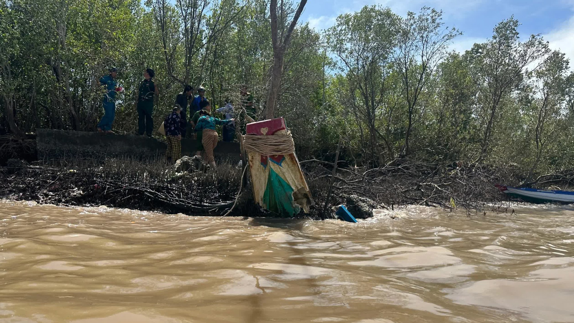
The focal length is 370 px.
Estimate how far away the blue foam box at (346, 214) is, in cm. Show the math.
Edge pixels: (340, 205), (355, 222)
True size ≈ 36.0 cm
Size in pixels = √((355 − 340)² + (222 − 205)²) = 23 px
Distance from the camera = focal length × true size ÷ size in pixels = 370 × 36.0 ÷ 23 = 579.1 cm
